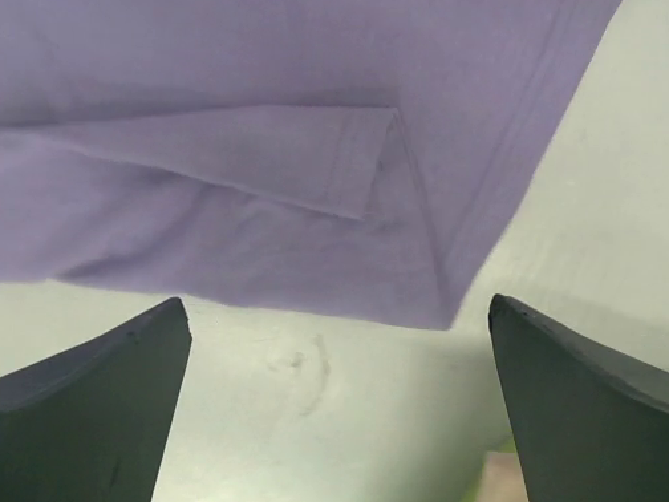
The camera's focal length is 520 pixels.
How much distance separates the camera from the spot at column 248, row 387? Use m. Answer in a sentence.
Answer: The estimated depth of the spot at column 248, row 387 from the camera is 0.284 meters.
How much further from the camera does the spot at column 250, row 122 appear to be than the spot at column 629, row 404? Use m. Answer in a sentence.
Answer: Seen from the camera, the spot at column 250, row 122 lies further off than the spot at column 629, row 404 by about 0.184 meters.
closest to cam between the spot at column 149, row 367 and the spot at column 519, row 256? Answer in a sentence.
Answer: In the comparison between the spot at column 149, row 367 and the spot at column 519, row 256, the closer to the camera is the spot at column 149, row 367.
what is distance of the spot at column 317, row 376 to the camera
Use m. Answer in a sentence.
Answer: The spot at column 317, row 376 lies at roughly 0.285 meters from the camera.
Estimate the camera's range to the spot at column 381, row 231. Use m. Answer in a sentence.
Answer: The spot at column 381, row 231 appears at a camera distance of 0.274 meters.
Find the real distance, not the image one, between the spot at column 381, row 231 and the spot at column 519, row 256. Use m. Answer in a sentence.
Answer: A straight line from the spot at column 381, row 231 to the spot at column 519, row 256 would be 0.077 meters long.
